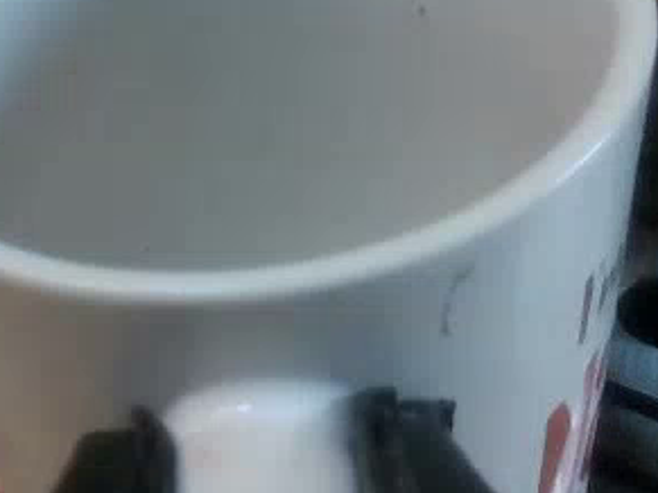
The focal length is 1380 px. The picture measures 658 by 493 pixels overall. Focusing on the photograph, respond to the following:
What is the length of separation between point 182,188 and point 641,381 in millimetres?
109

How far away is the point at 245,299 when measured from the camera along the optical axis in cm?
10.9

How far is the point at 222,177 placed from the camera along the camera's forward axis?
0.192 m

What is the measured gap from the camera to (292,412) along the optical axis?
113 millimetres

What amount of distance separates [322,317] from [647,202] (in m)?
0.197

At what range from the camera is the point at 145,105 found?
0.184 m

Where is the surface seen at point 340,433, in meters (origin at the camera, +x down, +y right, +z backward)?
(0.015, 0.001, -0.112)

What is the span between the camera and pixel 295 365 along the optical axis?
11.4 cm

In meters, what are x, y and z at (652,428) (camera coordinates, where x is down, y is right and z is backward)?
(0.033, 0.058, -0.254)

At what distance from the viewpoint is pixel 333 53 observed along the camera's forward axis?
179 mm

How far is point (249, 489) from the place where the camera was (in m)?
0.108

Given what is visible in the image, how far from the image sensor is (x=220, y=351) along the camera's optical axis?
0.112 m

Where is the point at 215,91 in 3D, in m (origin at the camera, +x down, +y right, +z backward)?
(-0.021, -0.015, -0.185)

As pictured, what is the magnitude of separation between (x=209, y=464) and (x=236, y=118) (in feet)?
0.279

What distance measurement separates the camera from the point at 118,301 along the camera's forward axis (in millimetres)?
109
